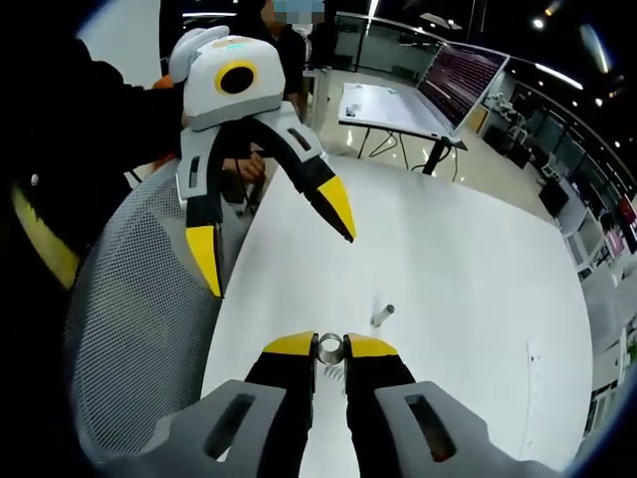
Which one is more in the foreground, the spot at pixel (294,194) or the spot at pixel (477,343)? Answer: The spot at pixel (477,343) is closer.
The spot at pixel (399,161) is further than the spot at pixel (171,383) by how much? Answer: Roughly 171.5 centimeters farther from the camera.
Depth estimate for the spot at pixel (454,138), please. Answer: Estimated at 33.8 centimeters.
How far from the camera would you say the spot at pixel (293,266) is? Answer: Looks like 31.0 centimeters.
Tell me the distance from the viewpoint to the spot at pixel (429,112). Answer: 42.0 centimeters, roughly.
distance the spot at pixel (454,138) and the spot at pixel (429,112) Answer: About 14.8 centimeters, straight-line.
